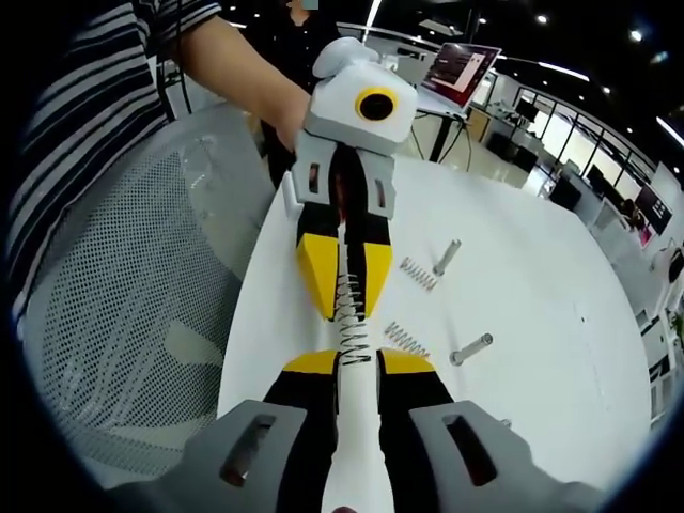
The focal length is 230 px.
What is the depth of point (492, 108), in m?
3.648
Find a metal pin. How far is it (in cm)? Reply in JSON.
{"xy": [456, 357], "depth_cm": 19.7}
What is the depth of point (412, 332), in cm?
22.2
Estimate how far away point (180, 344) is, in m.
0.162
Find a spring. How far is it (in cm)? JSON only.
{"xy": [425, 280], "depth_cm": 26.9}
